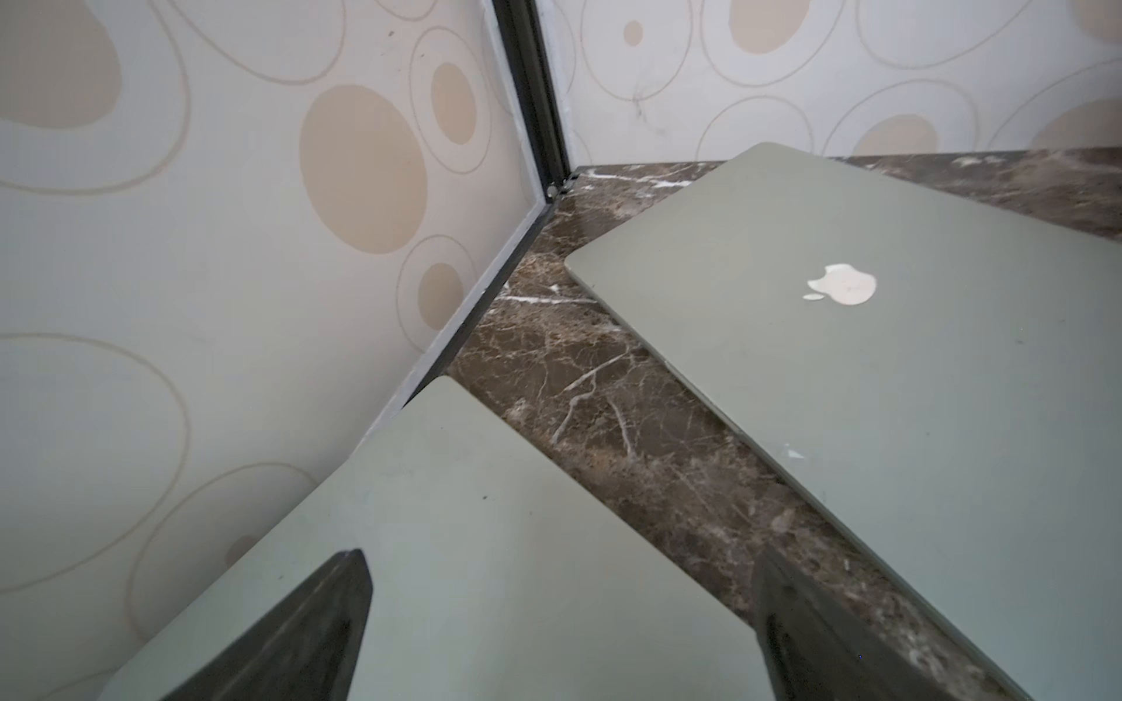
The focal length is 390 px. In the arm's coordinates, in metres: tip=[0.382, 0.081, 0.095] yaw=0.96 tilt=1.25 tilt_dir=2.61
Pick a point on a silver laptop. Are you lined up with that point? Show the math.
Silver laptop: pixel (474, 545)
Going straight down, the gripper lands at: (600, 637)
Gap right in the picture ≈ -0.055 m
Gap up in the picture ≈ 0.036 m
Picture right, in the arm's axes = (cos(yaw), sin(yaw)) = (cos(0.96), sin(0.96)) = (0.574, 0.819)
Picture up, in the arm's axes = (-sin(yaw), cos(yaw)) = (-0.819, 0.574)
Move = gap right × picture right + gap up × picture up = -0.055 × (0.574, 0.819) + 0.036 × (-0.819, 0.574) = (-0.061, -0.024) m
Target = tip + move = (0.382, 0.081) + (-0.061, -0.024) = (0.321, 0.057) m
Length of the move = √((-0.061)² + (-0.024)²) = 0.066 m
Lined up (within 0.02 m)? 0.066 ≥ 0.02, so no
